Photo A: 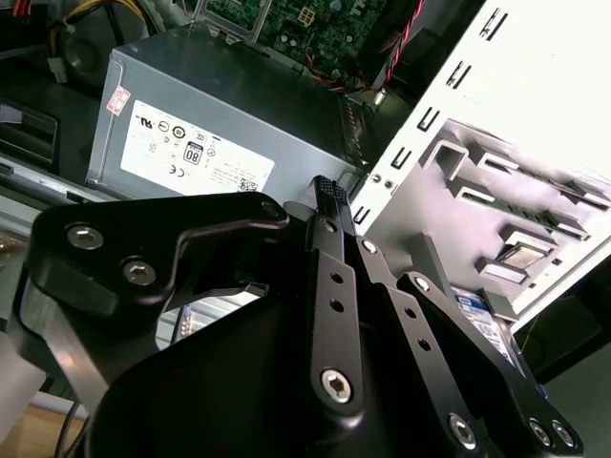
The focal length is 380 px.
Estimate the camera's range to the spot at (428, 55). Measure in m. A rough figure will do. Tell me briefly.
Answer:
Approximately 0.17 metres.
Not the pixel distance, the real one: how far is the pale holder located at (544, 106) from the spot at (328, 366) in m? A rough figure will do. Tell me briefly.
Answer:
That's roughly 0.37 metres.
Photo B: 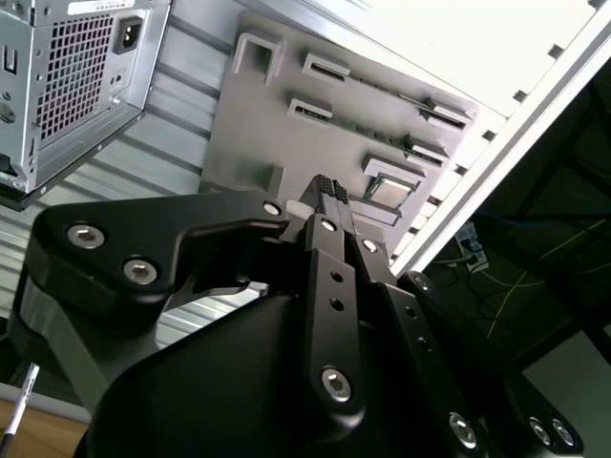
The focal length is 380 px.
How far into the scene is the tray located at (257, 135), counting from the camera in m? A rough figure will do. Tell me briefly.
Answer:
It's 0.35 metres away.
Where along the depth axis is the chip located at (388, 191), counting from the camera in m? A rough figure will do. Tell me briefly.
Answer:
The camera is 0.36 metres from the chip located at (388, 191).
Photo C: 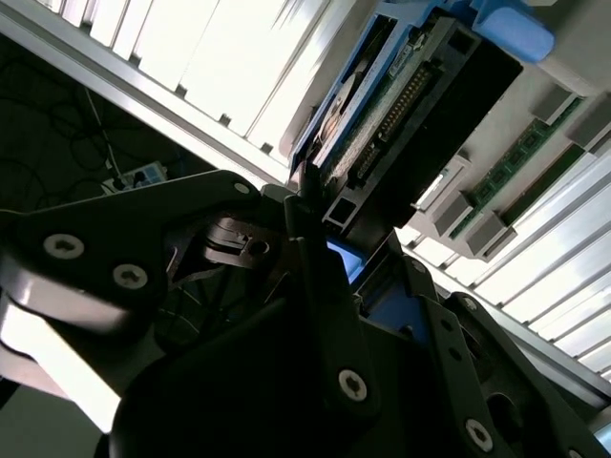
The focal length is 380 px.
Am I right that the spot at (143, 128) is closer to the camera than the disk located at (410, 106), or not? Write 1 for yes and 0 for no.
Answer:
0
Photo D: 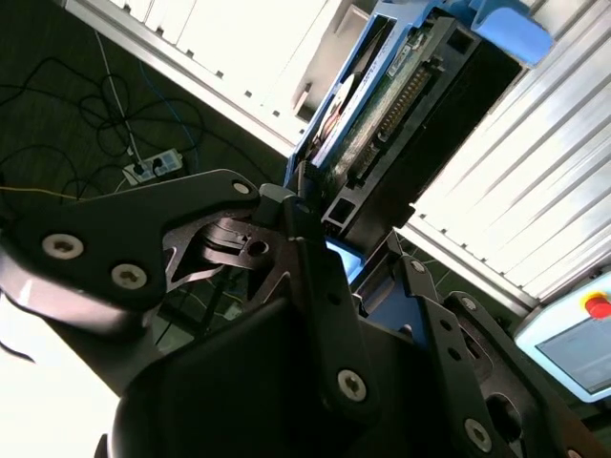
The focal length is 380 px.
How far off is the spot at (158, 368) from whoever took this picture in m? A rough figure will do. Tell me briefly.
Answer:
I'd estimate 0.06 metres.
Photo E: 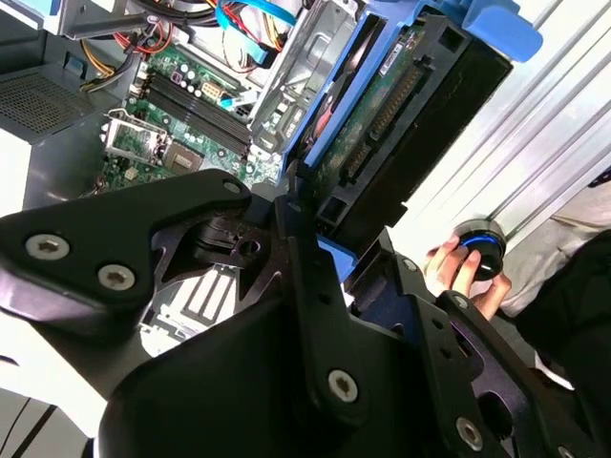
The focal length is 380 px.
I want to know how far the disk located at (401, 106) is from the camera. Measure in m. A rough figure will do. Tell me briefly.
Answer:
Roughly 0.11 metres from the viewpoint.
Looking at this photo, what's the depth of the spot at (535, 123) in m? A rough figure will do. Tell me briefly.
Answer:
Roughly 0.42 metres.
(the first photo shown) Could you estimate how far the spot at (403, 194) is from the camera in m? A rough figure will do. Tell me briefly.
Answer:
I'd estimate 0.38 metres.
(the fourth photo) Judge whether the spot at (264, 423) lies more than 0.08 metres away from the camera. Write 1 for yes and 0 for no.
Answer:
0
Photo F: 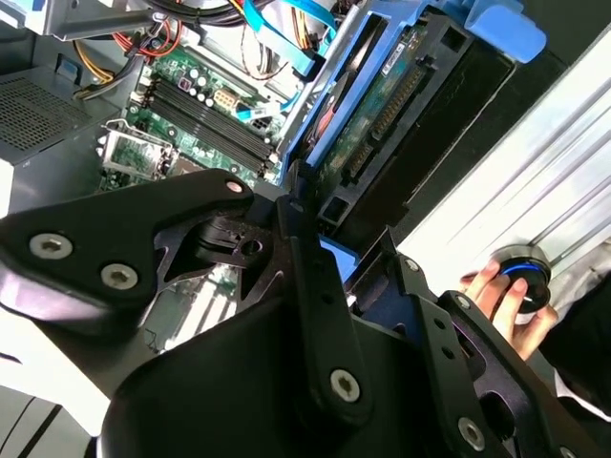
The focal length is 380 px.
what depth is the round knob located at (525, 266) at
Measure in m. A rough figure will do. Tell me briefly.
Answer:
Around 0.42 metres.
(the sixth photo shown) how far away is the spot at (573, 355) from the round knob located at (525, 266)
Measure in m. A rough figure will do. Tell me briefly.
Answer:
Just about 0.46 metres.
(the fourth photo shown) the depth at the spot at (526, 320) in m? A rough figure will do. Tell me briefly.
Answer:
The spot at (526, 320) sits about 0.57 metres away.
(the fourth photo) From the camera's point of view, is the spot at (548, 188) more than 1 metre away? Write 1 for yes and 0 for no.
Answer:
0
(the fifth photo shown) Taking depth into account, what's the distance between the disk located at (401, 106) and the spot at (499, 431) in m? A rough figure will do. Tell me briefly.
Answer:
Somewhere around 0.09 metres.
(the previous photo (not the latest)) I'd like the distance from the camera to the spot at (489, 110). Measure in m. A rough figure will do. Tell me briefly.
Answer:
Roughly 0.42 metres from the viewpoint.
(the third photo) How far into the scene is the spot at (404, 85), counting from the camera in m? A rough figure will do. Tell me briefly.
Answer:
The spot at (404, 85) sits about 0.12 metres away.
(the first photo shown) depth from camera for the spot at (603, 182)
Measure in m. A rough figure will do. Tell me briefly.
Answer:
About 0.37 metres from the camera.
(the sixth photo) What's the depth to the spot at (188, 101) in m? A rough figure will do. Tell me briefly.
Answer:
0.37 metres from the camera.
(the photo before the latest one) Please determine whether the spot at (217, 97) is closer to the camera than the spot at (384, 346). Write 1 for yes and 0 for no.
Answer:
0
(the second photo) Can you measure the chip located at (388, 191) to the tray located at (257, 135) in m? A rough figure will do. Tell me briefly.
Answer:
Somewhere around 0.14 metres.
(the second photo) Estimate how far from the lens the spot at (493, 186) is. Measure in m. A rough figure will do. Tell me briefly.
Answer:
Maybe 0.37 metres.
